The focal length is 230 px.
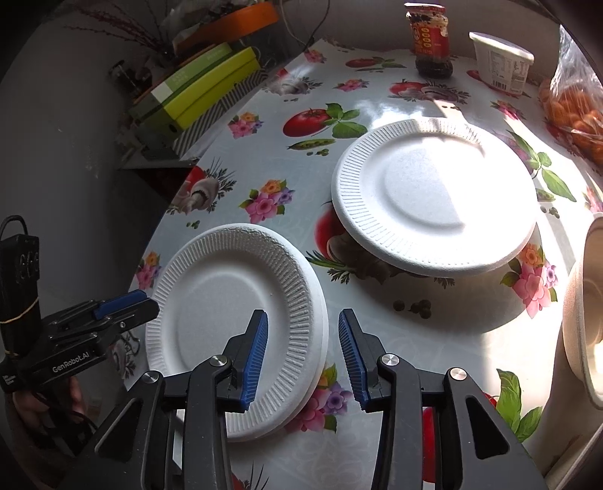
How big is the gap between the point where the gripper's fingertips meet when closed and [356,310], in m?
0.04

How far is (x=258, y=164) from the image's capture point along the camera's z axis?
0.843ft

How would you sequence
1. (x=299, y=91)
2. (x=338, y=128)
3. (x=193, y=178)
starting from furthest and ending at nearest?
(x=299, y=91) > (x=193, y=178) > (x=338, y=128)

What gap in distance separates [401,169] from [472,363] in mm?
164

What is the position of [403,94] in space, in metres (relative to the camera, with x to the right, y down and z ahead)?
(0.140, -0.222, 0.236)

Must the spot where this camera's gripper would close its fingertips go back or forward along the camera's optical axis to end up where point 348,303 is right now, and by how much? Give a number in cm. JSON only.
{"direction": "forward", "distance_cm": 2.1}

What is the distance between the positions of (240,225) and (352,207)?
9.1 cm

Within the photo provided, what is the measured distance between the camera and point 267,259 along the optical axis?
0.556 ft

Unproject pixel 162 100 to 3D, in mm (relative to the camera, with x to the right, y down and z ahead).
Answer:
(-274, -308, 320)

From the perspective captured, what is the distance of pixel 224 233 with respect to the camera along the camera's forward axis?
0.19m

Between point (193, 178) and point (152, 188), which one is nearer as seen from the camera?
point (193, 178)

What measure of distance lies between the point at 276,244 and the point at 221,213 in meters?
0.11

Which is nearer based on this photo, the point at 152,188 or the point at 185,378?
the point at 185,378

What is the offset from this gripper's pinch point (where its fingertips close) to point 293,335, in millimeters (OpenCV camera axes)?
(-6, 13, 11)

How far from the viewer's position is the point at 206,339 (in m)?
0.17

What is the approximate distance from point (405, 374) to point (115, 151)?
1.11 meters

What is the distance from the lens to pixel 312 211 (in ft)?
0.64

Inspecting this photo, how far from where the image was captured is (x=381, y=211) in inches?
6.51

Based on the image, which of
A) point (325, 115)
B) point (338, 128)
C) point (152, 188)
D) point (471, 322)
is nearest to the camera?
point (471, 322)

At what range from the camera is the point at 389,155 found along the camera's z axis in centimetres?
19.4

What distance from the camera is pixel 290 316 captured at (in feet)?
0.49

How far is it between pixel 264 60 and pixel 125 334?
0.69 meters

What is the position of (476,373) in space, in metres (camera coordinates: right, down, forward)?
(0.107, 0.071, 0.097)

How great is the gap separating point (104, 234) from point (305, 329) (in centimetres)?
104.6

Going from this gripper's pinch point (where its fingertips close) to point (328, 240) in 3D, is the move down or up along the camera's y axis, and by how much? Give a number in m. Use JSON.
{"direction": "up", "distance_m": 0.049}

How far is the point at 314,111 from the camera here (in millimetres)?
276

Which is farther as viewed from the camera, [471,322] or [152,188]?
[152,188]
